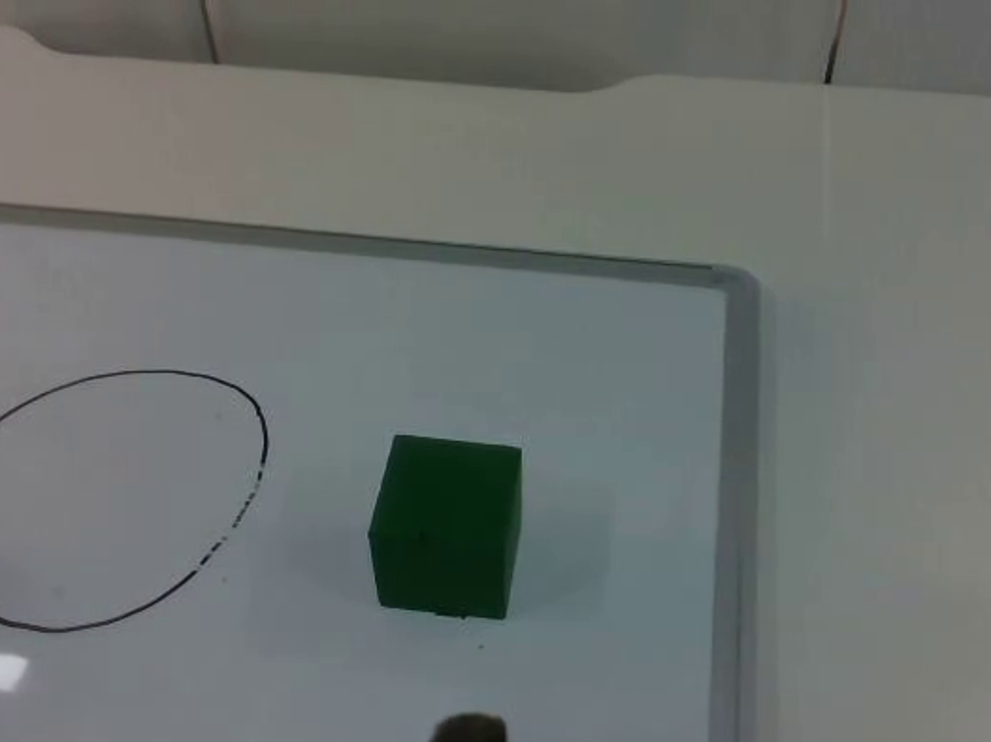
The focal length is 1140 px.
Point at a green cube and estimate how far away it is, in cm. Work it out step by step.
Pixel: (445, 528)
Endpoints: (435, 613), (453, 440)
Apparent size = sqrt((453 - 435)^2 + (613 - 440)^2) = 174 px
Actual size ≈ 6.7 cm
Distance from the camera = focal length * actual size / apparent size = 1140 * 6.7 / 174 = 43.9 cm
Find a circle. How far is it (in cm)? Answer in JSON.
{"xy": [112, 496], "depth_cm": 48.2}
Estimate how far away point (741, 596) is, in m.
0.454
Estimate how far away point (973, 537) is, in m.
0.477
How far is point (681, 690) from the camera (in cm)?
42.5
